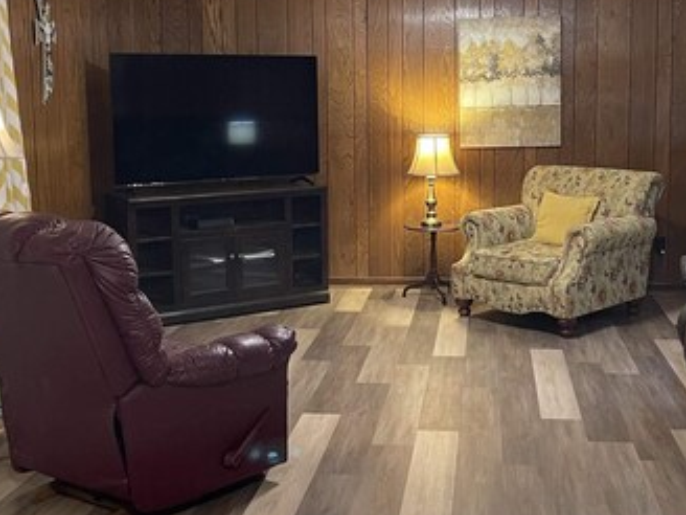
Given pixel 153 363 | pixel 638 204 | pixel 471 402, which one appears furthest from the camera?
pixel 638 204

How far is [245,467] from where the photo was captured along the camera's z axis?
3563mm

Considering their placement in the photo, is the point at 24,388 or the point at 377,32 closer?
the point at 24,388

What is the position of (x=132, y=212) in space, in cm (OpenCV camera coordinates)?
(-128, -28, 608)

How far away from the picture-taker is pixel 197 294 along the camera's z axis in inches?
250

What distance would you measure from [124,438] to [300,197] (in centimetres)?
362

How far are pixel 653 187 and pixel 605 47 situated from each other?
120 cm

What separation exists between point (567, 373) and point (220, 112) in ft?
9.58

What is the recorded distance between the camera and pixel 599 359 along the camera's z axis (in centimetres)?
522

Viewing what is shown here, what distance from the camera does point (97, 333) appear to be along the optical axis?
10.1 feet

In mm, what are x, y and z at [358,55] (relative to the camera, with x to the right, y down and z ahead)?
(113, -1443, 6997)

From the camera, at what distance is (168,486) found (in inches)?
132

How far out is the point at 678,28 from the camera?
21.7ft

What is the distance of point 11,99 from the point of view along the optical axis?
499cm

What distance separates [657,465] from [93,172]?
158 inches

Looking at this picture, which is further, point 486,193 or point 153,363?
point 486,193

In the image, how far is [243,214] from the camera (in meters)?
6.67

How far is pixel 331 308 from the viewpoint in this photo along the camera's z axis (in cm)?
662

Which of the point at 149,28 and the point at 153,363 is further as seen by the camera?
the point at 149,28

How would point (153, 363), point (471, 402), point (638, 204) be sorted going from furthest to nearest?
point (638, 204), point (471, 402), point (153, 363)

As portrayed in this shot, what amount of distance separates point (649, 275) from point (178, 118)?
328 cm

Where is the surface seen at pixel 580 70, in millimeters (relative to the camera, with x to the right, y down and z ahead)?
(1654, -1303, 6782)

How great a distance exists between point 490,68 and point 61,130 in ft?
9.60
